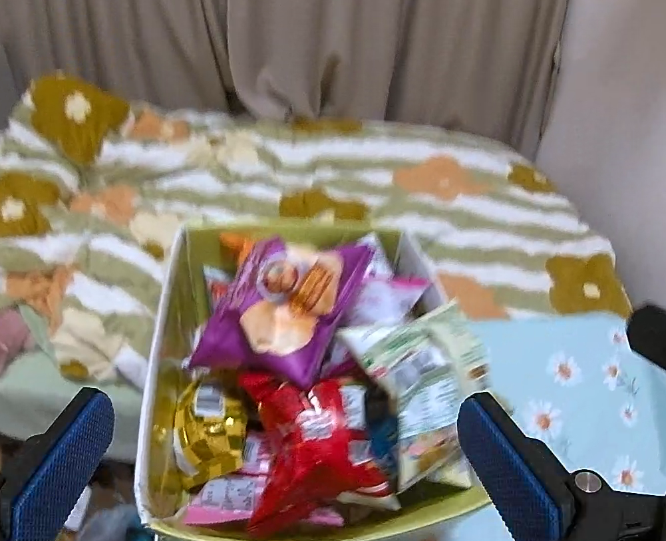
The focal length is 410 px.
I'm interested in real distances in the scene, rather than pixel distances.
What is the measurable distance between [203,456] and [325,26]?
128.8cm

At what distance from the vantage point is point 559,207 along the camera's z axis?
3.719 feet

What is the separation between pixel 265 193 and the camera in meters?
1.001

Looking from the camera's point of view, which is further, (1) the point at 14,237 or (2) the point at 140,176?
(2) the point at 140,176

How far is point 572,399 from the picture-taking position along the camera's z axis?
45.2cm

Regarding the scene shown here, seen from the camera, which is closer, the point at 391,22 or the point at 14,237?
the point at 14,237

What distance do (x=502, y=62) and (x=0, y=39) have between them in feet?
6.183

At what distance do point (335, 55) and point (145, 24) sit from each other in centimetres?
65.9

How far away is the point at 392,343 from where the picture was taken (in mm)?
266

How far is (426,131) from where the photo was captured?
4.589 ft

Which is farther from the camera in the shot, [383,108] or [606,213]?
[383,108]

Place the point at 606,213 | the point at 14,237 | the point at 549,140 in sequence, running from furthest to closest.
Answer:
the point at 549,140 > the point at 606,213 > the point at 14,237

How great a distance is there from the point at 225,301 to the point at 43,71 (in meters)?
1.474

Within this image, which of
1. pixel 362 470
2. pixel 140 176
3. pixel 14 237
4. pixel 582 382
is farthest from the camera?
pixel 140 176

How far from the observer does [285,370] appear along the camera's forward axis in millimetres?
254

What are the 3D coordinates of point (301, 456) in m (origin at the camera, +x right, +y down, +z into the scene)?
(-0.018, 0.114, 0.232)

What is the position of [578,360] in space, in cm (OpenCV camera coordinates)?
(35.5, 12.5, 50.1)

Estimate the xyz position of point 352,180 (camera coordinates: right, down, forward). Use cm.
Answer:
(5.6, -24.3, 109.2)

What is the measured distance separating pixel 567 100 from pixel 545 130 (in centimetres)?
19.2

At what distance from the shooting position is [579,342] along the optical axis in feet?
1.725

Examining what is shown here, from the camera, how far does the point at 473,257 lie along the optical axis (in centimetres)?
93.6

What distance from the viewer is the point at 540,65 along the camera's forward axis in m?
1.319

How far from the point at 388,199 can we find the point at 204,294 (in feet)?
2.252
